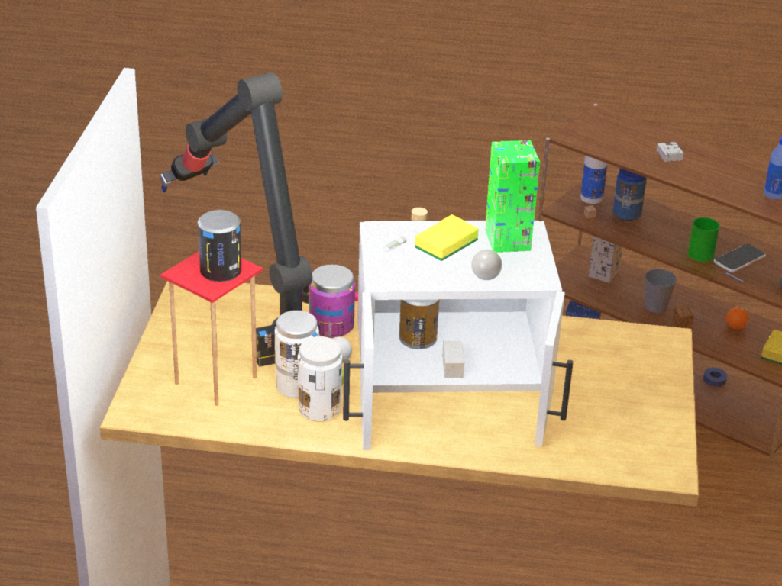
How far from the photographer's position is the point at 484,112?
19.113 feet

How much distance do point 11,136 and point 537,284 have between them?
325.9 centimetres

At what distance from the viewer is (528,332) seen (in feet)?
9.948

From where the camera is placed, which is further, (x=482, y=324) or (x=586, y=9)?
(x=586, y=9)

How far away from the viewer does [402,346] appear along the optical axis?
9.782 feet

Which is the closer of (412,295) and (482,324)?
(412,295)

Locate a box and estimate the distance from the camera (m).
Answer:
(512, 196), 2.809 m

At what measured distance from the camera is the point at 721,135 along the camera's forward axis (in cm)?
573.5

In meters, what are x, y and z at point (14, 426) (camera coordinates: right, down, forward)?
(-1.030, 0.366, 4.220)

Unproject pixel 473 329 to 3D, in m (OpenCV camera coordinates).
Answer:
(0.161, 0.071, 3.035)

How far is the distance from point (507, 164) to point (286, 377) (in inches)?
22.03

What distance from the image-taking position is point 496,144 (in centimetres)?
282.1

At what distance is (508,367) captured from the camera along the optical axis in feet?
9.631

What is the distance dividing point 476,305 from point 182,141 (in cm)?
271.8

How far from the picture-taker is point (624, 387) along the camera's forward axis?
292.3 cm

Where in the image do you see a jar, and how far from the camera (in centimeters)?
[319, 379], 274.9 centimeters

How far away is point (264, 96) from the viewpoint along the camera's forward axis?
279.8 cm

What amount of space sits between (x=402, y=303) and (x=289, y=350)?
0.856 feet

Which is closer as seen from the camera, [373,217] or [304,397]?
[304,397]
